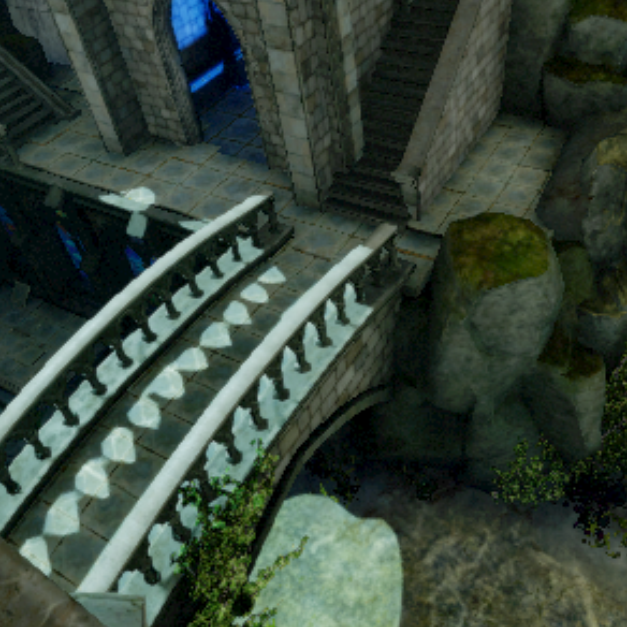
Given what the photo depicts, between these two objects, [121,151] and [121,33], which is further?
[121,151]

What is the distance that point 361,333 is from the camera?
534 inches

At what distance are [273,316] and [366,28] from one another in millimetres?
7265

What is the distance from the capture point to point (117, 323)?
40.9ft

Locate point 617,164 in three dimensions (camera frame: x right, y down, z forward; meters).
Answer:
(6.52, -3.22, 14.09)

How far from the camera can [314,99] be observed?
583 inches

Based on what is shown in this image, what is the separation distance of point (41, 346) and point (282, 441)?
14.7 m

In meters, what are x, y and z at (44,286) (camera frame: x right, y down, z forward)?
(-9.19, -1.04, 24.29)

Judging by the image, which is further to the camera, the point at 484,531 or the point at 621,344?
the point at 484,531

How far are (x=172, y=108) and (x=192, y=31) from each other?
10.3ft

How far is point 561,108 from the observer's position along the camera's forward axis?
55.6 feet

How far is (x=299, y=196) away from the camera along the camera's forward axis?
16726mm

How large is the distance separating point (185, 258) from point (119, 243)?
26.7 ft

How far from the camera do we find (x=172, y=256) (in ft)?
43.3

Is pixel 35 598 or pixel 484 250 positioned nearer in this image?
pixel 35 598

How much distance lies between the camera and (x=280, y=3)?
13058 mm

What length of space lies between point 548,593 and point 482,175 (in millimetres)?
9795

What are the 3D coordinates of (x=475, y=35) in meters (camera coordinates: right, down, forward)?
(3.78, -6.49, 15.25)

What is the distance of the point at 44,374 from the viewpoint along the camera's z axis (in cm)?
1161

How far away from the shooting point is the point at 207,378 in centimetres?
1289

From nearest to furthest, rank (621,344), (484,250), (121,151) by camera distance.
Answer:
(484,250) < (621,344) < (121,151)

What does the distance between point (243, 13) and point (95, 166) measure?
6.88 metres

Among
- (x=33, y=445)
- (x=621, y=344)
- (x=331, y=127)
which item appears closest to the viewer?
(x=33, y=445)
